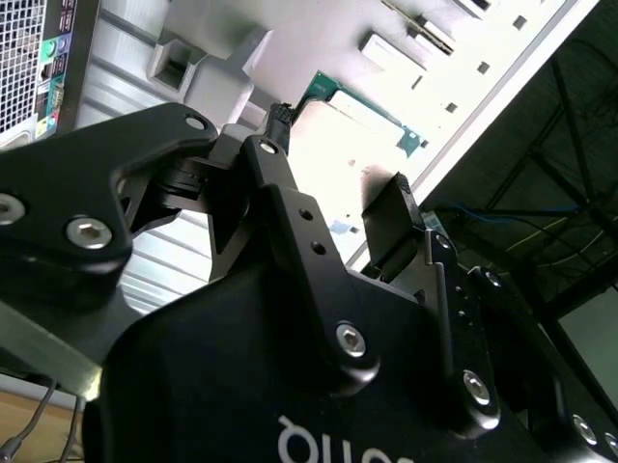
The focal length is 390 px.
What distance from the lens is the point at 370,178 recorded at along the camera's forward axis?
0.151 m

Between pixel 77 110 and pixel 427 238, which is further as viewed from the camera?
pixel 77 110

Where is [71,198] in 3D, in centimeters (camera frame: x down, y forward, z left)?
(-0.6, 6.7, 4.2)

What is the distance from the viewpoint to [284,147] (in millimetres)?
123

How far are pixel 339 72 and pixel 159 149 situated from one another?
0.868 ft

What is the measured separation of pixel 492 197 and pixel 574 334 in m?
0.499

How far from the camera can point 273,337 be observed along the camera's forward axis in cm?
7.1

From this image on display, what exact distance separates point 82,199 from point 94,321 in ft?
0.072

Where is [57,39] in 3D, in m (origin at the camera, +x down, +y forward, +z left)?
(-0.144, 0.284, 0.187)

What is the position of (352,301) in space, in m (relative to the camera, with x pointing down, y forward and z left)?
(0.014, 0.076, -0.009)

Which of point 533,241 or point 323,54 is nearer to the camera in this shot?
point 323,54

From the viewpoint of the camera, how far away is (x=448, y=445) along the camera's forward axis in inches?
2.76

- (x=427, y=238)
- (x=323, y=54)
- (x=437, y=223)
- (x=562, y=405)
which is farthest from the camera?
(x=437, y=223)

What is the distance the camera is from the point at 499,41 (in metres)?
0.311

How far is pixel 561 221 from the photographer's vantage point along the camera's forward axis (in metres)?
1.382

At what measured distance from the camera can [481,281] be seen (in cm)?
12.2

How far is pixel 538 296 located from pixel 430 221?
1.513ft

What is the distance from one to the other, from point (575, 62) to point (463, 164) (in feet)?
1.328

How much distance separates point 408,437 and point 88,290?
0.198 ft

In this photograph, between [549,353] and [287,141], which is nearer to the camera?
[549,353]

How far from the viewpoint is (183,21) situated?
30.2 centimetres

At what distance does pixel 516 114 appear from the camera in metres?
1.157

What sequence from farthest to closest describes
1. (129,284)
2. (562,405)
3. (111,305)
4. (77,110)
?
(129,284)
(77,110)
(562,405)
(111,305)
